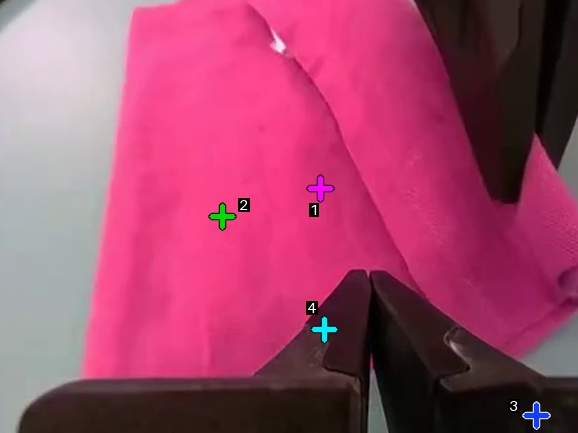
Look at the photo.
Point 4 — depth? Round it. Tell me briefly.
The depth at point 4 is 7 centimeters.
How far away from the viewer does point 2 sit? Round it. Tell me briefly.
Point 2 is at a depth of 18 centimeters.
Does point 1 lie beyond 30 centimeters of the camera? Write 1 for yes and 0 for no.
0
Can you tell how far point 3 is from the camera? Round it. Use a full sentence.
From where the picture was taken, point 3 is about 3 centimeters away.
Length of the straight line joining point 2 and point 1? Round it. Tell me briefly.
The straight-line distance between point 2 and point 1 is 4 centimeters.
